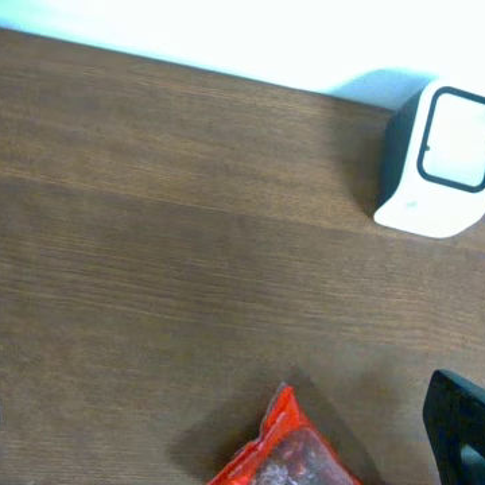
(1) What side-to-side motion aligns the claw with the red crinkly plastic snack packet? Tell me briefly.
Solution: I'd say 6 centimeters right.
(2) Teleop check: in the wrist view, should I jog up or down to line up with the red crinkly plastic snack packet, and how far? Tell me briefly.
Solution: Shift 22 centimeters down to line up.
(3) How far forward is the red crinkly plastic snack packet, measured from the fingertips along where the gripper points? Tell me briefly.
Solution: Around 15 centimeters to go.
